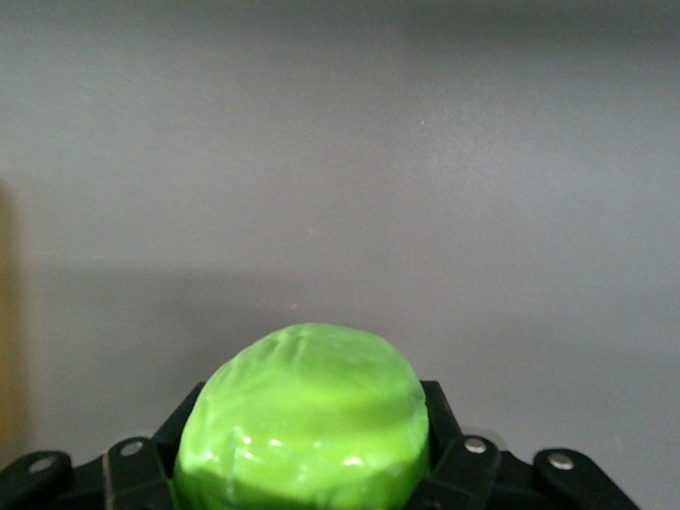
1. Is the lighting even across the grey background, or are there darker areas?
Uneven, with soft shadowy areas
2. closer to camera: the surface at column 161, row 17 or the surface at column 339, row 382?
surface at column 339, row 382
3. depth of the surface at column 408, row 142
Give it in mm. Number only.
330
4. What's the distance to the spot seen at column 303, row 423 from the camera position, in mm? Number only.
116
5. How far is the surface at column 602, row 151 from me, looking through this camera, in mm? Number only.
328
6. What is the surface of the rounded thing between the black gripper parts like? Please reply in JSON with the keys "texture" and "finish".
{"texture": "wrinkled with raised, vein-like ridges", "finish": "glossy"}
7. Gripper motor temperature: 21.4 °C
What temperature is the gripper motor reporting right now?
The gripper motor is reporting 21.4 °C.
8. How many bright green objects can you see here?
There is one bright green object.
